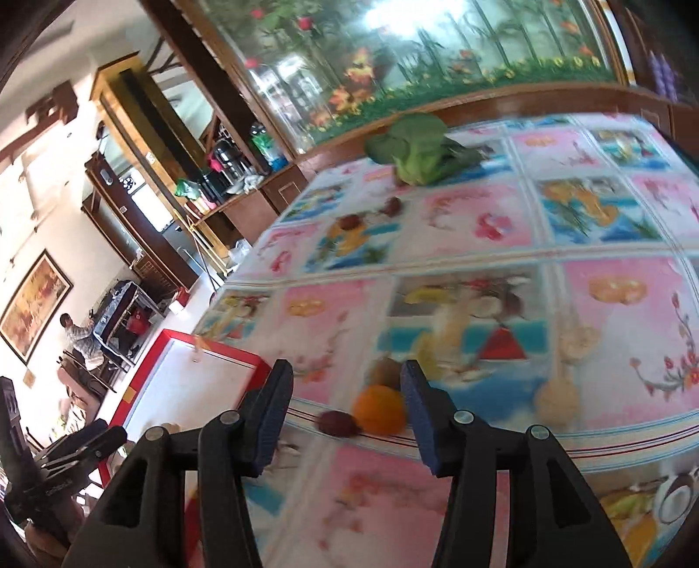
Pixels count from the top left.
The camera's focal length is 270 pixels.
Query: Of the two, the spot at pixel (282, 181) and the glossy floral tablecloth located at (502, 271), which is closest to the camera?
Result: glossy floral tablecloth located at (502, 271)
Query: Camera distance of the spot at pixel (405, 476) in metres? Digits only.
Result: 0.124
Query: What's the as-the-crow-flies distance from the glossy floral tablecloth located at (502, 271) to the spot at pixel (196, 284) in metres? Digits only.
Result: 3.672
